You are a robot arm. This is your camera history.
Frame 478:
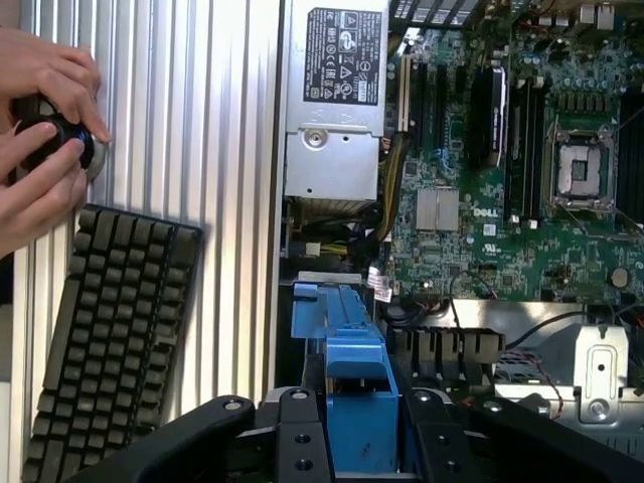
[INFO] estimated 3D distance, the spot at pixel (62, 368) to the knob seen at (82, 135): 9 inches
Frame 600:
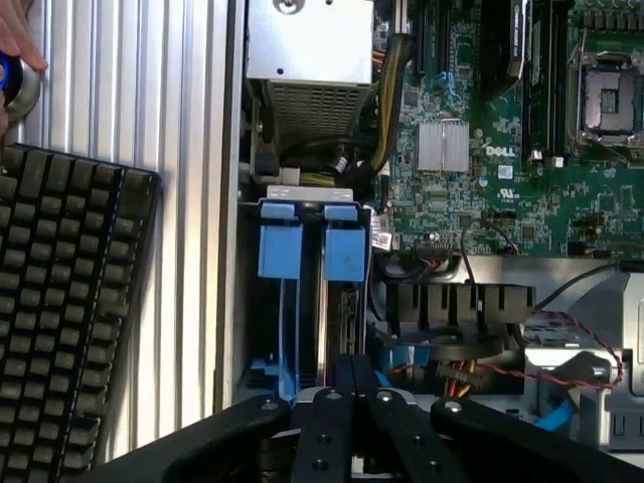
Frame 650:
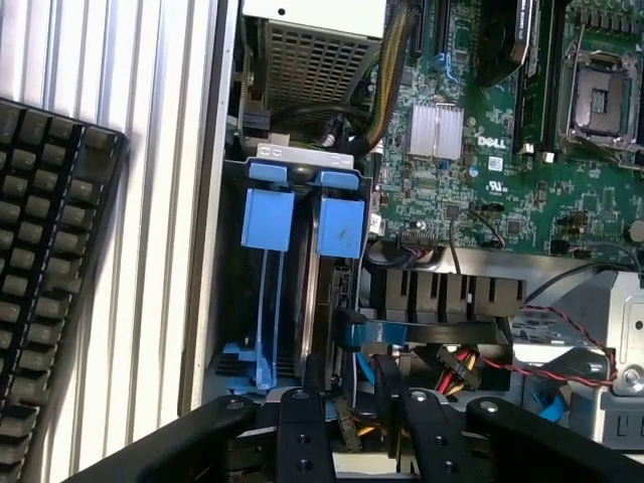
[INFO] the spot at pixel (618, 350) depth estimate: 11 inches
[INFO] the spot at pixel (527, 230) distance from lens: 14 inches
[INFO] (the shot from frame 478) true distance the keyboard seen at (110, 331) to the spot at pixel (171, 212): 5 inches
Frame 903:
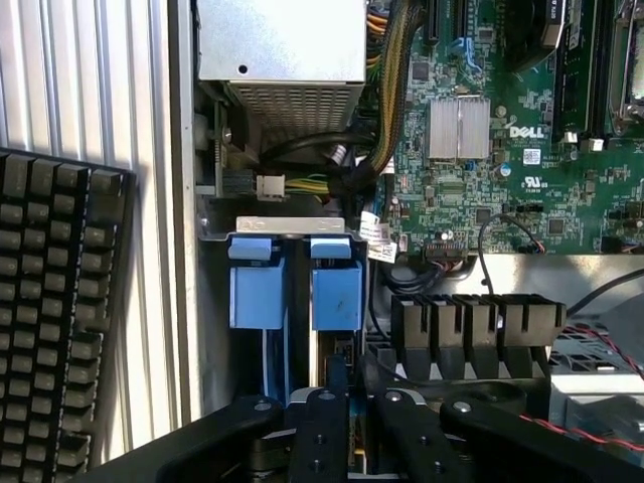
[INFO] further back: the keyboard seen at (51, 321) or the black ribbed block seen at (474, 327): the keyboard
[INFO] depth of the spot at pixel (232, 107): 7 inches
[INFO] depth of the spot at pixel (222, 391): 8 inches
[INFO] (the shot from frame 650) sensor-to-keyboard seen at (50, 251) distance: 11 inches
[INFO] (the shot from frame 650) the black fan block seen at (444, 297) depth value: 10 inches
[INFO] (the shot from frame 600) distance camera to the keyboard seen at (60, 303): 13 inches
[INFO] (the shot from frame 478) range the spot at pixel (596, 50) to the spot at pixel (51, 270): 25 inches
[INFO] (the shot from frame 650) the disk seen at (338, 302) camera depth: 7 inches
